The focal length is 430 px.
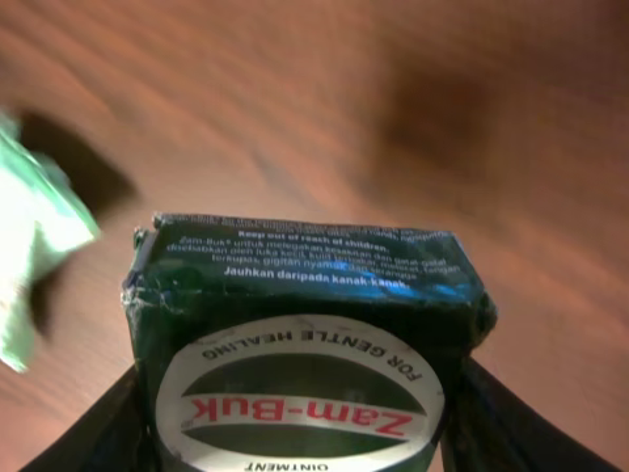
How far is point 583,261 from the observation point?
0.19 meters

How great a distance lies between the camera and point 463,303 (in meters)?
0.07

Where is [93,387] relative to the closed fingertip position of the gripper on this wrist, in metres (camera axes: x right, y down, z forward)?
(-0.121, 0.054, 0.143)

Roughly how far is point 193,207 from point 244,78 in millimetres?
68

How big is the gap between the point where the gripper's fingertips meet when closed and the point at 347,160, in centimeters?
12.7

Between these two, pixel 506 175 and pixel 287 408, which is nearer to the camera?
pixel 287 408

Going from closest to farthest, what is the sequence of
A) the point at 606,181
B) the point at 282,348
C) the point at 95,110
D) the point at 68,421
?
the point at 282,348 → the point at 606,181 → the point at 95,110 → the point at 68,421

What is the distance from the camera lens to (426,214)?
7.81 inches

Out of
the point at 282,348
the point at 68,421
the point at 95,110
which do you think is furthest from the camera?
the point at 68,421

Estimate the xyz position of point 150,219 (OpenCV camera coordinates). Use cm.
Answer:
(-8.6, -0.9, 21.6)

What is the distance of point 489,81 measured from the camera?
18.7 centimetres

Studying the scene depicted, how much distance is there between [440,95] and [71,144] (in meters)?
0.19

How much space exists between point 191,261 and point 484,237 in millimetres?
162

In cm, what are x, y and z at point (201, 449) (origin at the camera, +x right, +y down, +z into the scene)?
(-2.0, 3.7, 7.3)

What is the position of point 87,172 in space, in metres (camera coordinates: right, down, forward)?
(-0.121, -0.034, 0.217)

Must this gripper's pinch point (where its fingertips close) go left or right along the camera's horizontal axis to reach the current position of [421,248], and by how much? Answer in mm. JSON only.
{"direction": "right", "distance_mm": 27}

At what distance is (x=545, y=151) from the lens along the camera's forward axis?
0.618 ft

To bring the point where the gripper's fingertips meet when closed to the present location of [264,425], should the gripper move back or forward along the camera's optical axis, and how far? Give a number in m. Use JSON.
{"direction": "back", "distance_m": 0.023}

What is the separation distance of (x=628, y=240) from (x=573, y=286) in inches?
1.12

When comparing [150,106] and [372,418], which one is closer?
[372,418]

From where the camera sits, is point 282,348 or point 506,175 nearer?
point 282,348

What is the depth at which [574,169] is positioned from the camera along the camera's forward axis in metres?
0.19

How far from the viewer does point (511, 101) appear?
18.7 centimetres

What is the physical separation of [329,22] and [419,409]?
17.1 centimetres

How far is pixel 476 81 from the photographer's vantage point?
18.7 centimetres

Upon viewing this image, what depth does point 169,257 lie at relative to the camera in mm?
67

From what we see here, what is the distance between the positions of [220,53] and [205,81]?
0.050ft
